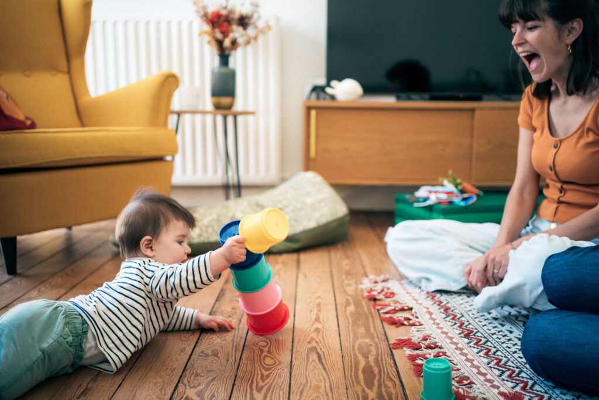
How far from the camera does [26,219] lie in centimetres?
150

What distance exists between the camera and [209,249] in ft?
6.08

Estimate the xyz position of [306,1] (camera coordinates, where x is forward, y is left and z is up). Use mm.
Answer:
(2734, -38, 1109)

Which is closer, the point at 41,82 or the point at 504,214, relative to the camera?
the point at 504,214

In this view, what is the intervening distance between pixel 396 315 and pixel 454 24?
184 cm

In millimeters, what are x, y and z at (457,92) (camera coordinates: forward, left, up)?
(2557, -828, 560)

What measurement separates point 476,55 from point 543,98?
140cm

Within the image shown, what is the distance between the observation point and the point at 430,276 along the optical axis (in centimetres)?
142

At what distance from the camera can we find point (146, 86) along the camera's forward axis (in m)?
1.88

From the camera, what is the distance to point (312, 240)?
1.94 meters

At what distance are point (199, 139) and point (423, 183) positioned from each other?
1242 mm

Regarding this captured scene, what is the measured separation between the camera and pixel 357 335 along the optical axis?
3.66 feet

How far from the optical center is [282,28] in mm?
2734

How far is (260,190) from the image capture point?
9.51 ft

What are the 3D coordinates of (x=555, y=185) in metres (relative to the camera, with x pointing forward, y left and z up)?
(1.22, -0.64, 0.03)

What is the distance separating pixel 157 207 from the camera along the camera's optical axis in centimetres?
101

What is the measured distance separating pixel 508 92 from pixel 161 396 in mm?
2328

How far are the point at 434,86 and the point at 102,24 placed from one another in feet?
5.93

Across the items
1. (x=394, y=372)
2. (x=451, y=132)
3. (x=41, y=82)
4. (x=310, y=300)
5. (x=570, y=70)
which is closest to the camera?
(x=394, y=372)

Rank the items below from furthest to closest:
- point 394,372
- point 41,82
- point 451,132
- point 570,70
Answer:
1. point 451,132
2. point 41,82
3. point 570,70
4. point 394,372

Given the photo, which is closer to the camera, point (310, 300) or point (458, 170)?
point (310, 300)

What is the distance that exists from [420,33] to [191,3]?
49.9 inches
